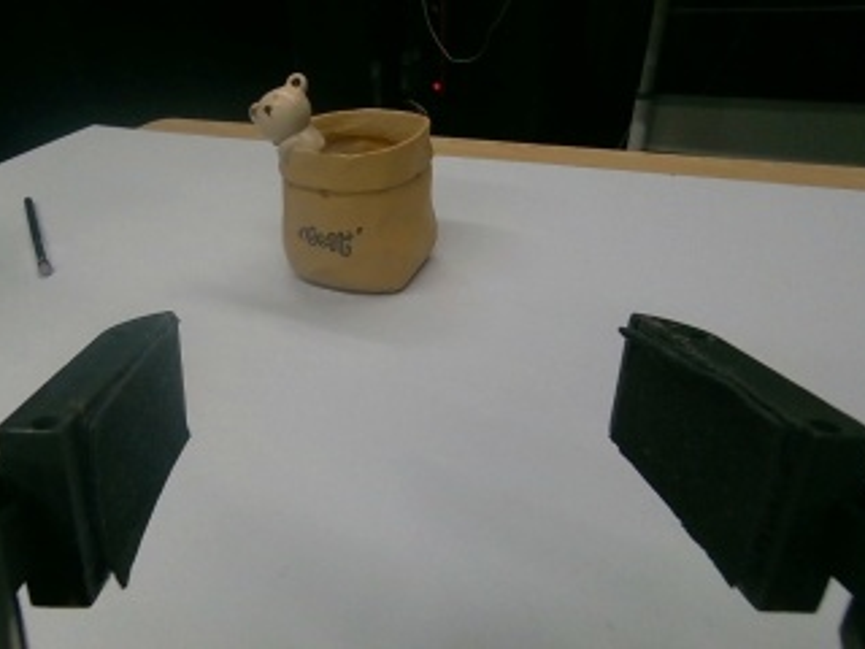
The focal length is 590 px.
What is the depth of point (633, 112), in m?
1.514
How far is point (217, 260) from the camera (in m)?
0.365
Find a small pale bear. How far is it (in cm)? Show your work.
Position in the image: (282, 112)
Edge pixels: (276, 90), (294, 150)
Span in the image = √((294 − 276)² + (150 − 90)²) = 63 px
Actual span ≈ 2.8 cm
Depth = focal length × actual span / span in the image = 590 × 2.8 / 63 = 26.2 cm
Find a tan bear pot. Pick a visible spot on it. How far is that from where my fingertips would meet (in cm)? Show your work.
Where the fingertips would meet: pixel (394, 358), depth ≈ 11.2 cm
Tan bear pot: pixel (358, 233), depth ≈ 28.8 cm
Ahead = object depth − fingertip depth = 28.8 − 11.2 = 17.6 cm
Right of the fingertips ≈ -0.4 cm
Down from the fingertips ≈ -5.1 cm
Straight-line distance = √(ahead² + right² + down²) = √(17.6² + (-0.4)² + (-5.1)²) = 18.3 cm
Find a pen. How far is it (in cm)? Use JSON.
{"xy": [28, 201], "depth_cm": 47.7}
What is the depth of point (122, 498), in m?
0.074
